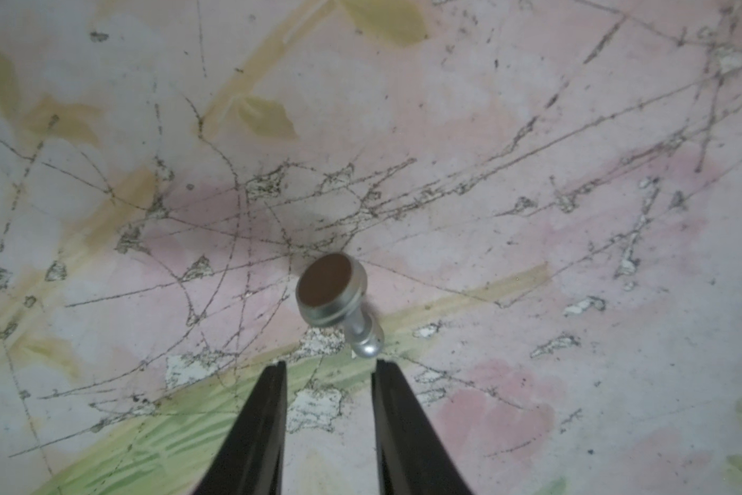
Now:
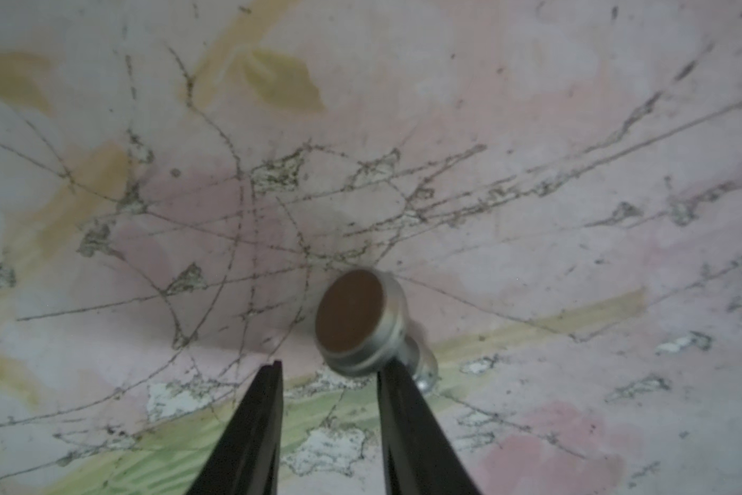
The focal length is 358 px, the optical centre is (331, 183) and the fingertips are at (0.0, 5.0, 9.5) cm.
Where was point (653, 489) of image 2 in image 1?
[580, 434]
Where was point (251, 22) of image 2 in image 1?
[244, 78]
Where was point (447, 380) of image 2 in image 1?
[403, 344]
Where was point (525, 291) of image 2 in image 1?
[457, 268]
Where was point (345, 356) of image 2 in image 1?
[315, 311]
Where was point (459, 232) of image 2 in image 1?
[402, 223]
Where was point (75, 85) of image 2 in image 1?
[118, 126]
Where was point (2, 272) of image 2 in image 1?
[56, 268]
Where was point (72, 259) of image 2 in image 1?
[111, 256]
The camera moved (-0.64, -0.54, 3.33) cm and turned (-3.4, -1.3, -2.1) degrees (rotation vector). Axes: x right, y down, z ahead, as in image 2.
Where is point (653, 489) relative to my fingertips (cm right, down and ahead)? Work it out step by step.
Same point in image 1: (580, 434)
Lens distortion: small
With the camera's turn undone = (580, 434) rotated by (3.4, 1.3, 2.1) degrees = (573, 416)
Shift in x = 573 − 653 = -80 px
Pixels from centre = 573 − 331 = 242 px
Depth = (focal length × move right − pixels from centre × move ahead) ÷ shift = (358 × (-0.64) − 242 × 3.33) ÷ (-80) = (-229.12 − 805.86) ÷ (-80) = -1034.98 ÷ (-80) = 12.9 cm
Right of the camera ≈ 11.6 cm
Down from the camera ≈ 10.4 cm
Offset = (right, down, depth) − fingertips = (11.6, 10.4, 12.9) − (0.0, 5.0, 9.5) = (11.6, 5.4, 3.4) cm
Between the fingers? no
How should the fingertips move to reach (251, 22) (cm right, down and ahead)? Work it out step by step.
Same point in image 1: (244, 78)
Lens distortion: small
With the camera's turn undone = (244, 78) rotated by (3.4, 1.3, 2.1) degrees = (255, 52)
Shift in y = 52 − 22 = 30 px
Pixels from centre = 52 − 183 = -131 px
Depth = (focal length × move down − pixels from centre × move ahead) ÷ shift = (358 × (-0.54) − (-131) × 3.33) ÷ 30 = (-193.32 − (-436.23)) ÷ 30 = 242.91 ÷ 30 = 8.1 cm
Right of the camera ≈ -1.8 cm
Down from the camera ≈ -3.4 cm
Offset = (right, down, depth) − fingertips = (-1.8, -3.4, 8.1) − (0.0, 5.0, 9.5) = (-1.8, -8.4, -1.4) cm
Between the fingers? no
